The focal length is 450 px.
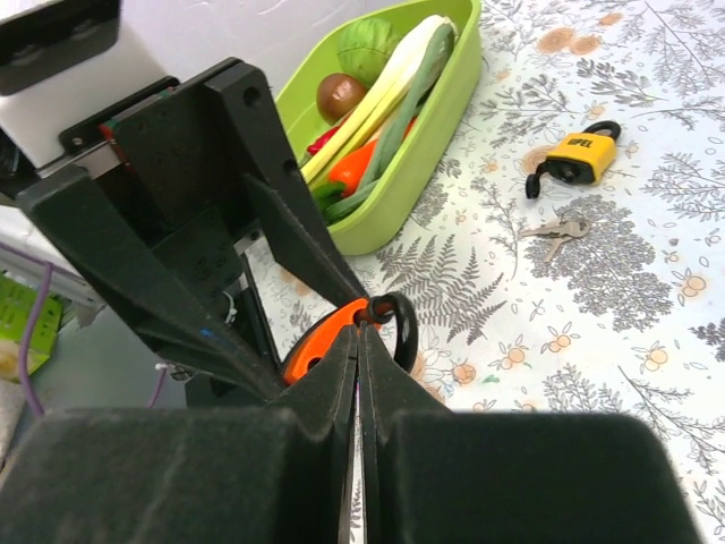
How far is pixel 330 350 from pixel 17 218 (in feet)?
1.397

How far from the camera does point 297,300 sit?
51.3cm

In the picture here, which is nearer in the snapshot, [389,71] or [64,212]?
[64,212]

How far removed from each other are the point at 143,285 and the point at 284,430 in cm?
14.2

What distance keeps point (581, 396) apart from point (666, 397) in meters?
0.050

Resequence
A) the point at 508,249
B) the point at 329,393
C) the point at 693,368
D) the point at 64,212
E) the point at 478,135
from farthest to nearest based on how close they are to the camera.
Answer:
the point at 478,135, the point at 508,249, the point at 693,368, the point at 64,212, the point at 329,393

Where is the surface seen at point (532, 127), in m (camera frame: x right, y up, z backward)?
(0.176, 0.154, -0.457)

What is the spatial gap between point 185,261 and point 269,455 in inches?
7.31

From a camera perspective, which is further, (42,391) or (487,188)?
(42,391)

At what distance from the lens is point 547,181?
0.414 meters

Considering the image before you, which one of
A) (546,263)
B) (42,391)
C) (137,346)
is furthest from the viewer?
(42,391)

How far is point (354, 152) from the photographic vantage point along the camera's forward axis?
0.471 metres

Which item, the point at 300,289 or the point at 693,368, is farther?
the point at 300,289

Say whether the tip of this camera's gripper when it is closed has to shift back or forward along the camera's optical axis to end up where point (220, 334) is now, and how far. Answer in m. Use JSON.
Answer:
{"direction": "forward", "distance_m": 0.019}

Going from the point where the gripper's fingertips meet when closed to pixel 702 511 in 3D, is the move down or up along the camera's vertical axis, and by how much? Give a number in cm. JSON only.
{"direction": "down", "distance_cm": 11.3}

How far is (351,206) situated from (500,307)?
16.2cm

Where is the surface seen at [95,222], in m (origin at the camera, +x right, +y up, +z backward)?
(-0.089, 0.018, -0.147)

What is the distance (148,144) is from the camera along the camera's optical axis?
0.541 ft

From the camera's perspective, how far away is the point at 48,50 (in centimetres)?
13.2

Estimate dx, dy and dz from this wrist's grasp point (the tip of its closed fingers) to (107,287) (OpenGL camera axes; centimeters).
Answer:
(-9.7, 1.5, -2.0)

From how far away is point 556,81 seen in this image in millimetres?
471

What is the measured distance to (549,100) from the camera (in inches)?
18.24

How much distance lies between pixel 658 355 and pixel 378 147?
290 mm

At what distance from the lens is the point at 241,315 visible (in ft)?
1.796

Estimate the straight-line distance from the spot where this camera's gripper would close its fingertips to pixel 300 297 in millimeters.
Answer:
371

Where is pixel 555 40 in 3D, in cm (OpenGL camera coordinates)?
(22.1, 27.1, -50.5)

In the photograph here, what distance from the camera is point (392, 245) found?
1.570 ft
